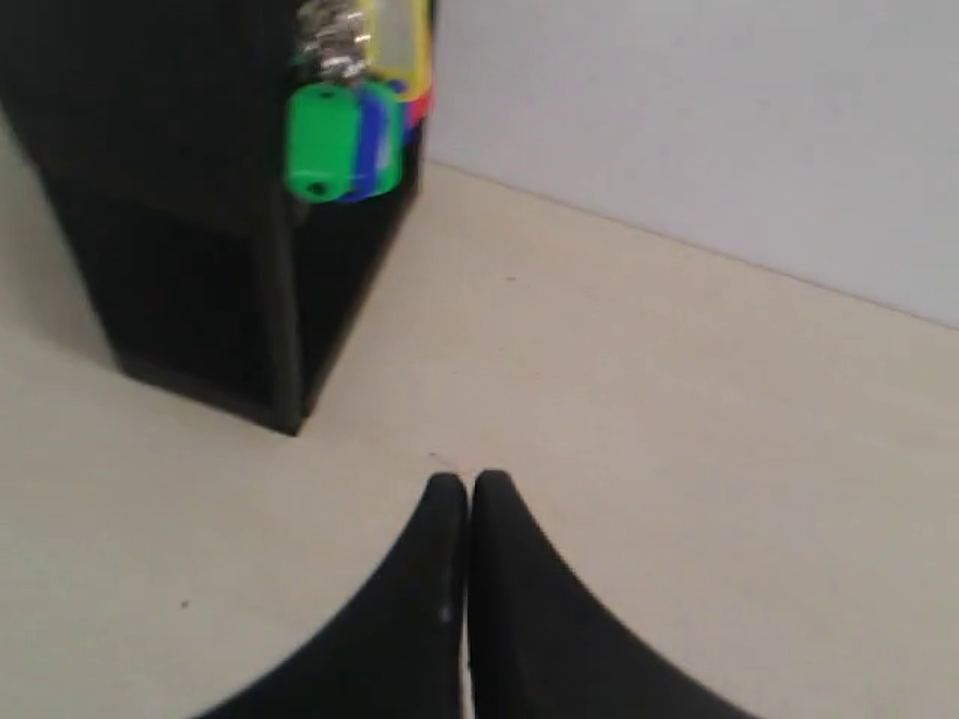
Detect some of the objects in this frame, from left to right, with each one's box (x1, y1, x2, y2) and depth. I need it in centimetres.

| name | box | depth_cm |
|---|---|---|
| black shelf | [0, 0, 423, 434] | 25.4 |
| green plastic key tag | [286, 84, 360, 202] | 25.6 |
| metal key ring | [297, 0, 370, 85] | 24.5 |
| blue plastic key tag | [340, 87, 388, 202] | 25.9 |
| yellow plastic key tag | [361, 0, 432, 103] | 26.0 |
| green plastic key tag | [367, 82, 405, 195] | 27.3 |

